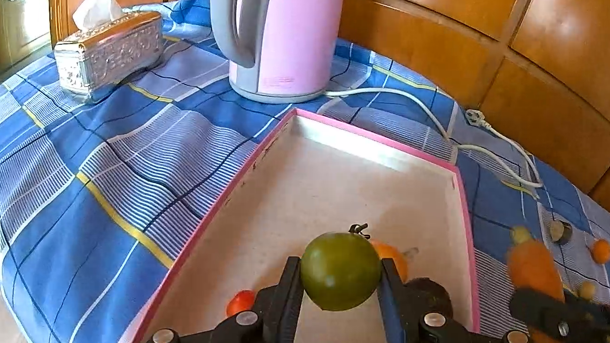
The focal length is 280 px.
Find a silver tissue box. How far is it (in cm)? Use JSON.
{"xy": [124, 40], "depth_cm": 27.3}
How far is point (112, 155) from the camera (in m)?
0.210
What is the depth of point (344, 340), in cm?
15.8
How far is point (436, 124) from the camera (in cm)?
41.3
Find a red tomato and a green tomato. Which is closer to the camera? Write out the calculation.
Red tomato: pixel (243, 300), depth ≈ 13.8 cm
Green tomato: pixel (340, 263), depth ≈ 10.2 cm
Depths: 10.2 < 13.8
Closer: green tomato
